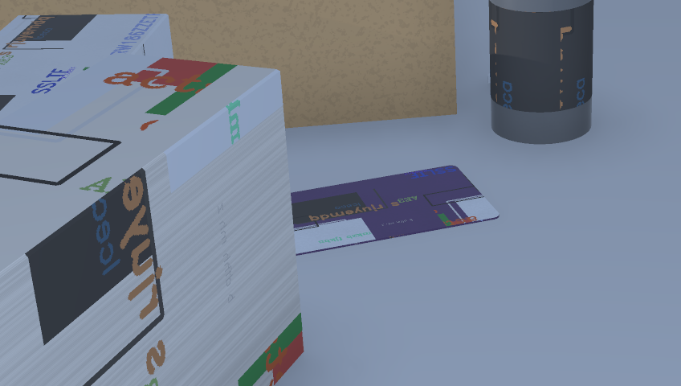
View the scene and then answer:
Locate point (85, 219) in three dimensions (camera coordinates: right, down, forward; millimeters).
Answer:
(-61, 6, 328)

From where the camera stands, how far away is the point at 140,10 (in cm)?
60.4

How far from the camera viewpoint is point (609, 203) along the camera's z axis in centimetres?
53.9

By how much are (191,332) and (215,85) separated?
73 millimetres

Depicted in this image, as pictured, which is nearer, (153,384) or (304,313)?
(153,384)

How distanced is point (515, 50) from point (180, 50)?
0.492 feet

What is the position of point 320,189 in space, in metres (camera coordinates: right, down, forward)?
(-0.009, -0.002, 0.567)

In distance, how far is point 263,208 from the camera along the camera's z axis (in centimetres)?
41.2

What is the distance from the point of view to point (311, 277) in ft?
1.641

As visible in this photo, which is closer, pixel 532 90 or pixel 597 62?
pixel 532 90

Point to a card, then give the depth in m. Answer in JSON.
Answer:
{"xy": [385, 208], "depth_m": 0.546}

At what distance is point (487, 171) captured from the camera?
0.574 m

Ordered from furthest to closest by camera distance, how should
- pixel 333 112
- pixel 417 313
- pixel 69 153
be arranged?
pixel 333 112 → pixel 417 313 → pixel 69 153

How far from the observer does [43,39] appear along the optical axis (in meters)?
0.528

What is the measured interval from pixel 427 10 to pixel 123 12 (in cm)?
13.5

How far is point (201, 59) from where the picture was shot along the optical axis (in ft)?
2.019

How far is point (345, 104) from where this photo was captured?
0.629 m

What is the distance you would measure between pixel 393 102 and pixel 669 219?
0.156m
